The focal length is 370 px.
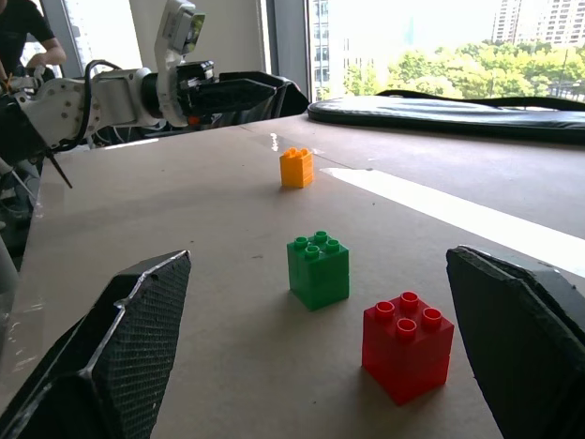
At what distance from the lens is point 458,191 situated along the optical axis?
1.357 feet

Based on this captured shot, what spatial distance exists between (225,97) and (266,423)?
13.14 inches

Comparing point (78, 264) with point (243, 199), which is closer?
point (78, 264)

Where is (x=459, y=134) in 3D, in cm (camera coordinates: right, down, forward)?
(29.0, -14.8, 64.9)

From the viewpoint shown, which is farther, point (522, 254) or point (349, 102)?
point (349, 102)

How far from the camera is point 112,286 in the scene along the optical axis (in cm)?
7.4

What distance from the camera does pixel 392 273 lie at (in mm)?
278

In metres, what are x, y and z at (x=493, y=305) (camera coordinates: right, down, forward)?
(0.042, 0.018, 0.078)

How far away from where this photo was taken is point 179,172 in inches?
21.11

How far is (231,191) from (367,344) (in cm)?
30.0

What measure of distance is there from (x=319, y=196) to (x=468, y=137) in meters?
0.357

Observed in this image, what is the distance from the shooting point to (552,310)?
0.067 meters

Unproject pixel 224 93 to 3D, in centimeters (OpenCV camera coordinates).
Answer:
(-7.5, -13.8, 40.6)

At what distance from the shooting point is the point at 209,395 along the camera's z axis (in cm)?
18.7

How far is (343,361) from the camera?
204mm

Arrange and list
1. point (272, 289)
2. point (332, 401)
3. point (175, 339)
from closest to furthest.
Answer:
1. point (175, 339)
2. point (332, 401)
3. point (272, 289)

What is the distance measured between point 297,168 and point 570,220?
274 millimetres

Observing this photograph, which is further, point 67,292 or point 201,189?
point 201,189

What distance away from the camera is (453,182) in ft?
1.442

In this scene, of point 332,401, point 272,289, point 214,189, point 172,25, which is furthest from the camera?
point 214,189

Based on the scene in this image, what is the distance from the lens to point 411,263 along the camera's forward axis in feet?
0.945

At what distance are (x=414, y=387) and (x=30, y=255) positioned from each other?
33.9 cm

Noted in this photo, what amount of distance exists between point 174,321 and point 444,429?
0.139 m
